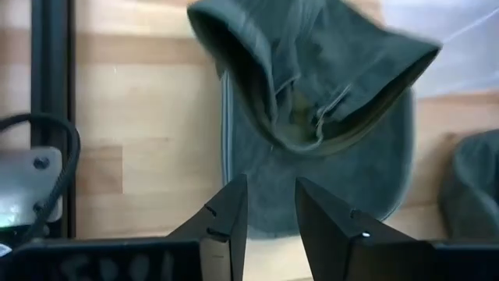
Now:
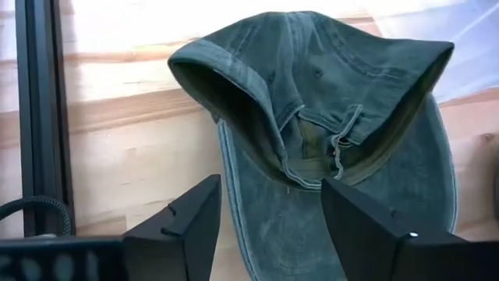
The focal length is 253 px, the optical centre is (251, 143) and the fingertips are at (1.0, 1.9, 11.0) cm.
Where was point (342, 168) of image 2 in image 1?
[322, 138]
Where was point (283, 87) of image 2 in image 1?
[285, 55]
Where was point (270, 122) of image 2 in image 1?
[268, 85]
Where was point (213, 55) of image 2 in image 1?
[228, 12]
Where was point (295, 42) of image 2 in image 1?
[304, 15]
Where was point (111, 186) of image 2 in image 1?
[113, 116]
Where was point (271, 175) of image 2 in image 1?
[260, 133]
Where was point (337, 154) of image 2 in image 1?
[320, 125]
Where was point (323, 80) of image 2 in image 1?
[322, 55]
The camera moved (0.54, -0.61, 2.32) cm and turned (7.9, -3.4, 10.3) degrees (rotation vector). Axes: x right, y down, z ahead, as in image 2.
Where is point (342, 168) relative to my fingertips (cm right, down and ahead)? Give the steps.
Same point in image 1: (322, 138)
Lens distortion: small
Without the rotation = (322, 138) rotated by (-7.9, 3.4, -10.3) degrees = (340, 159)
Parallax in y = 159 - 168 = -9 px, too small to triangulate
Depth ≈ 20.0 cm
Right of the camera = (x - centre x) × depth / focal length = (342 - 251) × 20.0 / 253 = 7.2 cm
Down from the camera = (y - centre y) × depth / focal length = (168 - 143) × 20.0 / 253 = 2.0 cm
Offset = (right, down, depth) - fingertips = (7.2, 2.0, 20.0) - (1.0, 1.9, 11.0) = (6.2, 0.1, 9.0) cm
Between the fingers? no
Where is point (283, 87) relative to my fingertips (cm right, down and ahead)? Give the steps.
Same point in image 1: (285, 55)
Lens distortion: small
Without the rotation = (285, 55) rotated by (-7.9, 3.4, -10.3) degrees = (286, 86)
Parallax in x = 286 - 283 = 3 px, too small to triangulate
Depth ≈ 19.9 cm
Right of the camera = (x - centre x) × depth / focal length = (283 - 251) × 19.9 / 253 = 2.5 cm
Down from the camera = (y - centre y) × depth / focal length = (87 - 143) × 19.9 / 253 = -4.4 cm
Offset = (right, down, depth) - fingertips = (2.5, -4.4, 19.9) - (1.0, 1.9, 11.0) = (1.5, -6.3, 8.9) cm
Between the fingers? no
